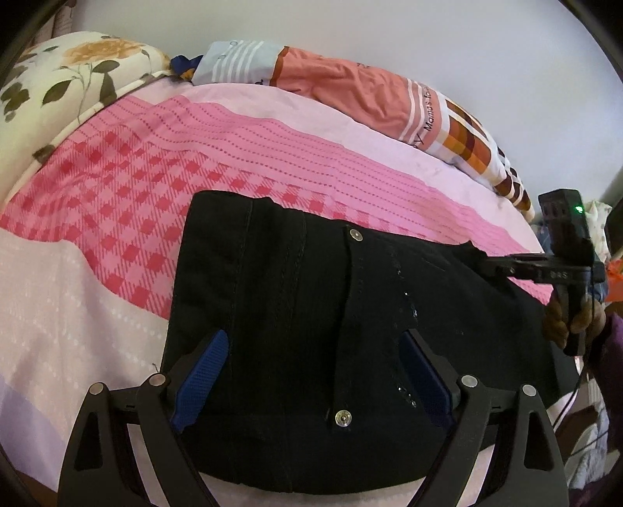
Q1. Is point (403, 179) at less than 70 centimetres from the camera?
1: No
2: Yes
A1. 2

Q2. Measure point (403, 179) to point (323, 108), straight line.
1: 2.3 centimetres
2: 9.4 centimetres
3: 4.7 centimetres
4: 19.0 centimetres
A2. 4

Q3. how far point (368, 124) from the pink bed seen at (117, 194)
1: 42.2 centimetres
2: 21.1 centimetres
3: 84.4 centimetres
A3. 1

